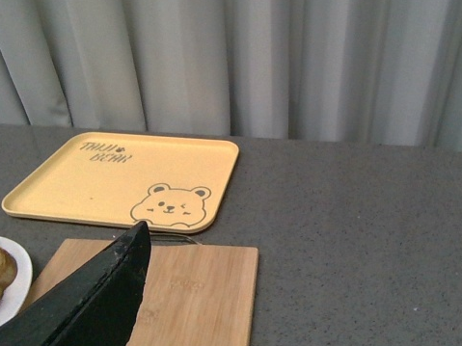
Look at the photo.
Input: how far do I still have to push forward to be even with the plate at (13, 297)
Answer in m.
Output: Along where the gripper points, the separation between its tips and the plate at (13, 297) is 0.183 metres.
Input: Aligning with the plate at (13, 297). Lateral correction? Vertical correction? Answer in m.
Output: To face the plate at (13, 297) head-on, the hand should translate 0.270 metres left and 0.261 metres down.
